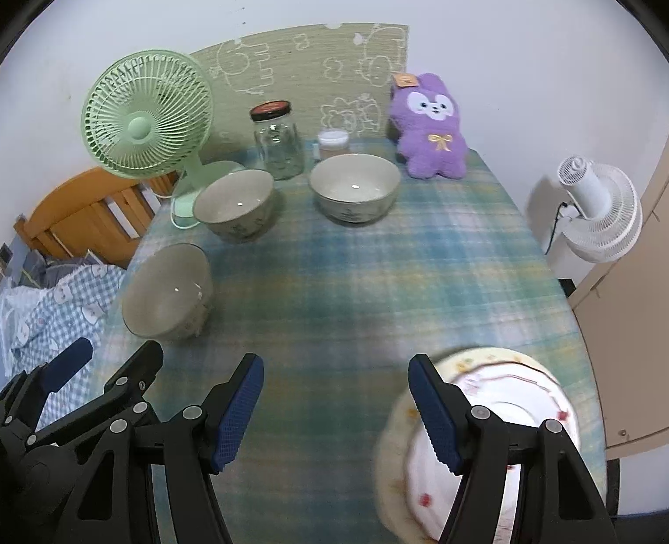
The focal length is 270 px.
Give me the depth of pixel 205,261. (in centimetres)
It's 27.1cm away.
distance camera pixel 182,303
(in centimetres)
Roughly 31.9cm from the viewpoint.
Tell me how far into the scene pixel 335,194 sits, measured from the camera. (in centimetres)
38.8cm from the camera.
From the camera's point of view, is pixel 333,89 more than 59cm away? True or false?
false
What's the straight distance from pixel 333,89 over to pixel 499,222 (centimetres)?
Approximately 40.1cm.
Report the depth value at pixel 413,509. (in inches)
It's about 5.4in away.
